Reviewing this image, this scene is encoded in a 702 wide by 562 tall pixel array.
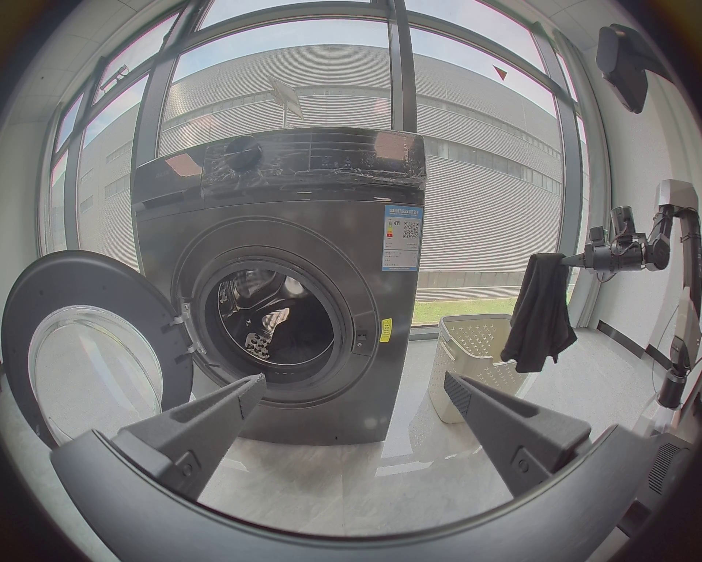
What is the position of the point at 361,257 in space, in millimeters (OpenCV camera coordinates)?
(19, -39, 317)

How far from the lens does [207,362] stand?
38.6 centimetres

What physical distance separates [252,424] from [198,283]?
458mm

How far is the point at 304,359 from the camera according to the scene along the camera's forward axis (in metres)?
0.49

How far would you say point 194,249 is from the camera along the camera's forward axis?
0.965 feet

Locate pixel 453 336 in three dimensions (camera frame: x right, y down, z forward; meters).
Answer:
(0.415, 0.223, 0.693)

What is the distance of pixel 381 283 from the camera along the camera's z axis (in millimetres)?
334

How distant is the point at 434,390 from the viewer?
66.7 centimetres

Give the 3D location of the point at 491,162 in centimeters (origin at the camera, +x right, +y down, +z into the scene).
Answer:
(82.1, -68.4, 82.8)

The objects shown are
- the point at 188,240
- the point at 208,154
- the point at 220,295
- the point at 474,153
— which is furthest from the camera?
the point at 474,153

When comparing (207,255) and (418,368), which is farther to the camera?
(418,368)

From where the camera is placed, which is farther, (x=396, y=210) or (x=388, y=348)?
(x=388, y=348)

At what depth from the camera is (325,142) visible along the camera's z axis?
254 millimetres

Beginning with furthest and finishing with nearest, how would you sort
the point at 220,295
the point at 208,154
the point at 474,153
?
the point at 474,153 → the point at 220,295 → the point at 208,154

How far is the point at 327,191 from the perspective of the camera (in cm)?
27.6

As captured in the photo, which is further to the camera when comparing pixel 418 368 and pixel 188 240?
pixel 418 368

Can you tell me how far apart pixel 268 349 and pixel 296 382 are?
0.495ft

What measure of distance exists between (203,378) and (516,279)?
1.76 m

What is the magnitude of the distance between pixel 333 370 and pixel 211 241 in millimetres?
360

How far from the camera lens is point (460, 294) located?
1.09m

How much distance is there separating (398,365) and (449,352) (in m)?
0.29

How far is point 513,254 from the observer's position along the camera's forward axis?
3.361 ft

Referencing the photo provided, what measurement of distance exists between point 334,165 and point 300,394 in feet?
1.62
